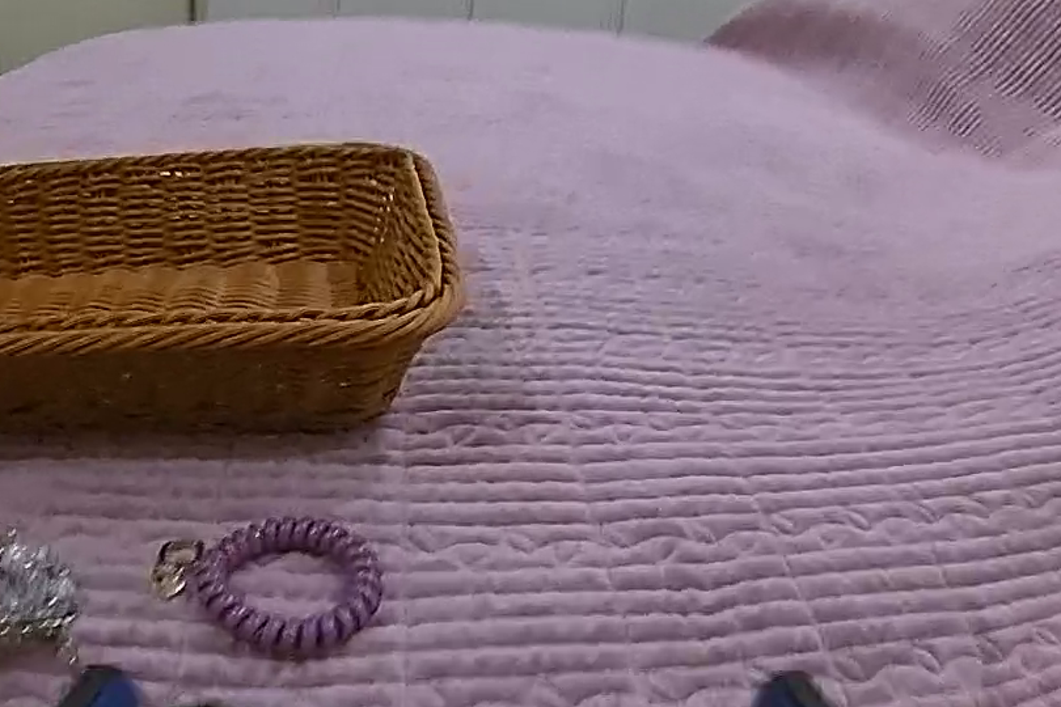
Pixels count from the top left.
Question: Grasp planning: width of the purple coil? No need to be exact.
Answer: Somewhere near 6 centimetres.

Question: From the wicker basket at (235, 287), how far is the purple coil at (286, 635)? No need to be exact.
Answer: My estimate is 21 centimetres.

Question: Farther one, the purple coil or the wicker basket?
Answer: The wicker basket, by depth.

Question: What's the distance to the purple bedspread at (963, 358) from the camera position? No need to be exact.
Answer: About 38 centimetres.

